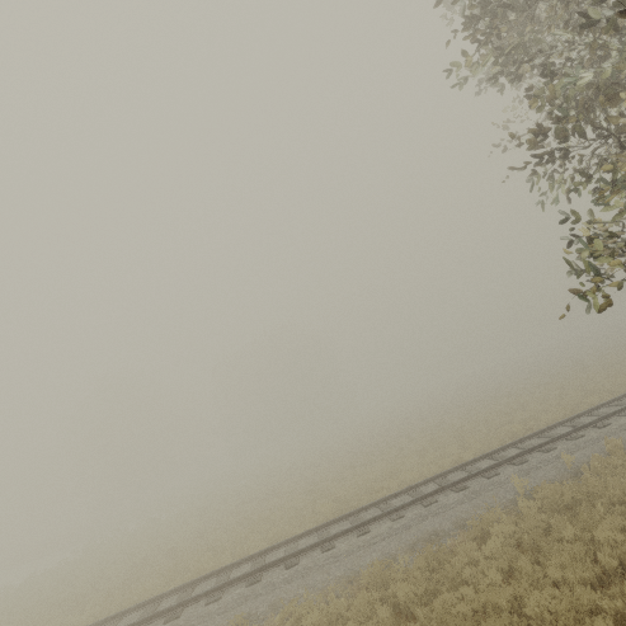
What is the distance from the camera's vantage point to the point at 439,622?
704 centimetres

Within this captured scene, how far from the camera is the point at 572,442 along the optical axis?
12392 mm

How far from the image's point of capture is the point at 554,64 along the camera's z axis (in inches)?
231

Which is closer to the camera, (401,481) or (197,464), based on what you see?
(401,481)

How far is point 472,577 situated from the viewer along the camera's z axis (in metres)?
8.06

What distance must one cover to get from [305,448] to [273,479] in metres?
16.9

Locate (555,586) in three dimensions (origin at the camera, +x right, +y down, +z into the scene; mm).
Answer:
(4479, 5025, 7161)

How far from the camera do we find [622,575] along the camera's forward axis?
658 centimetres

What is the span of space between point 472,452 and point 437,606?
33.9 ft

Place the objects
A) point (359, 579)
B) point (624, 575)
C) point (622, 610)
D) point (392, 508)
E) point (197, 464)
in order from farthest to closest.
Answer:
point (197, 464)
point (392, 508)
point (359, 579)
point (624, 575)
point (622, 610)

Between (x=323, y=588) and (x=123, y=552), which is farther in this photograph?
(x=123, y=552)

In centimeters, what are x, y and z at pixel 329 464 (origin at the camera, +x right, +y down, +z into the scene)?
(137, 1120, 3021)

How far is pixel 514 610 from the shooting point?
6493mm

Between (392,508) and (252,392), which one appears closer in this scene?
(392,508)

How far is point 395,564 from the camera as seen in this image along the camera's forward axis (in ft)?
30.3

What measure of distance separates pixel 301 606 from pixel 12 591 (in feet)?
89.5

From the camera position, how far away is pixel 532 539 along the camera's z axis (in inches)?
342

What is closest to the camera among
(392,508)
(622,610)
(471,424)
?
(622,610)

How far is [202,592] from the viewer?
11527 mm
